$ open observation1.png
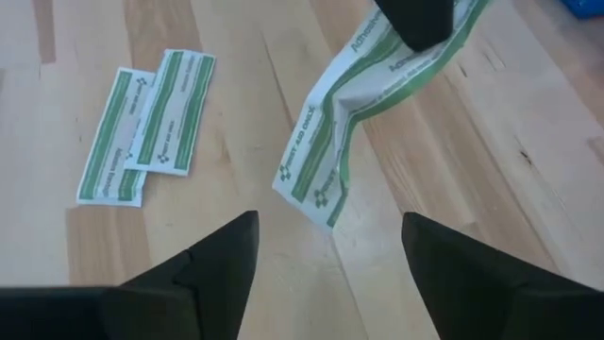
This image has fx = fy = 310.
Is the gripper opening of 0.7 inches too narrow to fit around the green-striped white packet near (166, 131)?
Yes.
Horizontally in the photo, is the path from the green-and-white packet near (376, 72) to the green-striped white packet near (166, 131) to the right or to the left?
left
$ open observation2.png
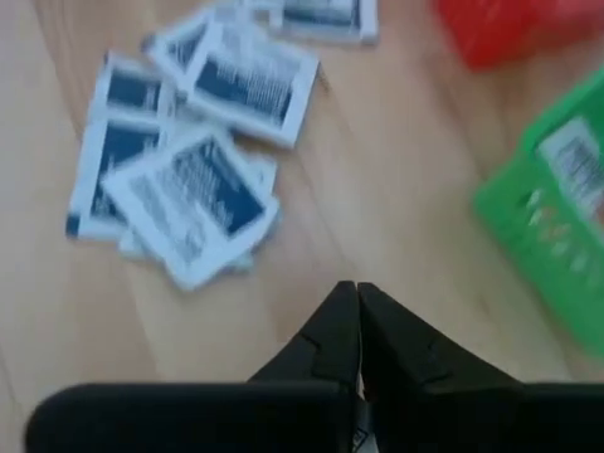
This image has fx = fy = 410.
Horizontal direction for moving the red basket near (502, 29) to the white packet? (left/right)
left
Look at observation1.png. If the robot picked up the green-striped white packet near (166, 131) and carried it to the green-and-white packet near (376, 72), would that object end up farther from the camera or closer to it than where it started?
closer
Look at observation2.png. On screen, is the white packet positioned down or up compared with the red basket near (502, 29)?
down
